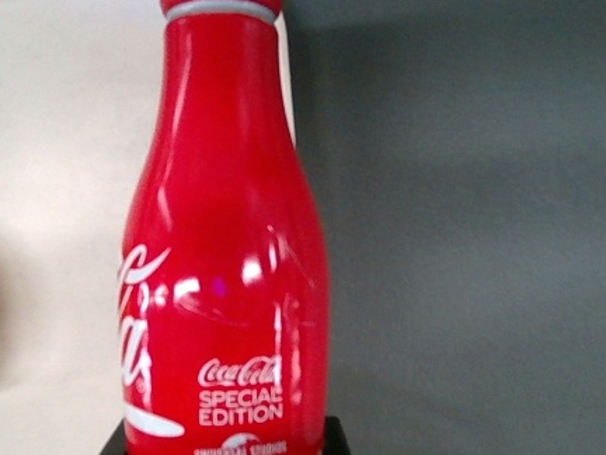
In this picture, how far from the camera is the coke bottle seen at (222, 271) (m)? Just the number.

0.104

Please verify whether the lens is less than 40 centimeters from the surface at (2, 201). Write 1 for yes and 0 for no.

1

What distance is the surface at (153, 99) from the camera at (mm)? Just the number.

207

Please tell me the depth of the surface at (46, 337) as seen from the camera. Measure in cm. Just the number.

21.4

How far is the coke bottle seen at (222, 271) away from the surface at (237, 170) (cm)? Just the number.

2.1

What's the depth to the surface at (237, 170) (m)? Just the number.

0.110

